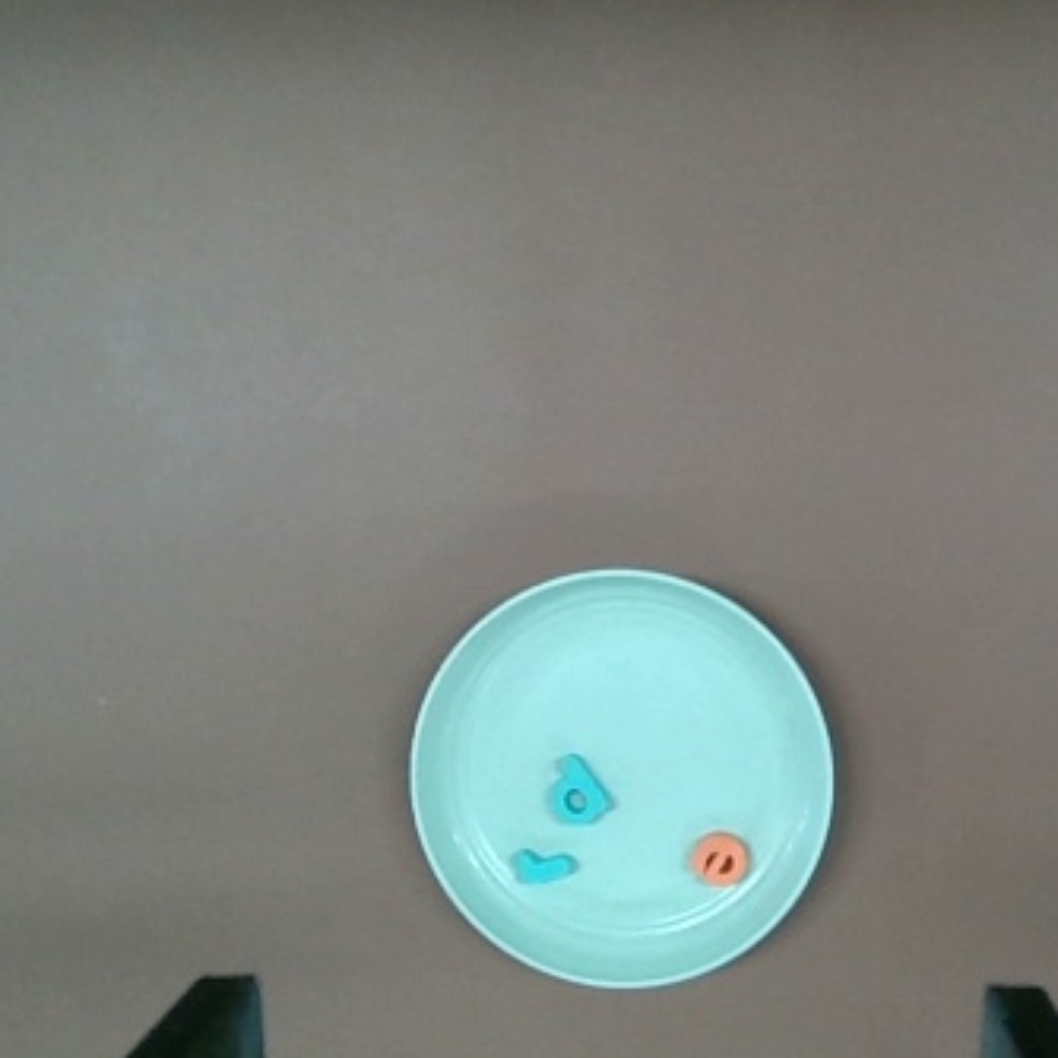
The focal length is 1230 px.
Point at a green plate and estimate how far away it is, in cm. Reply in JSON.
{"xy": [619, 679], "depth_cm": 58.8}
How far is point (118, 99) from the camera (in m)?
0.593
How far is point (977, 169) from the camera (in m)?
0.567
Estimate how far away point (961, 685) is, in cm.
58.3
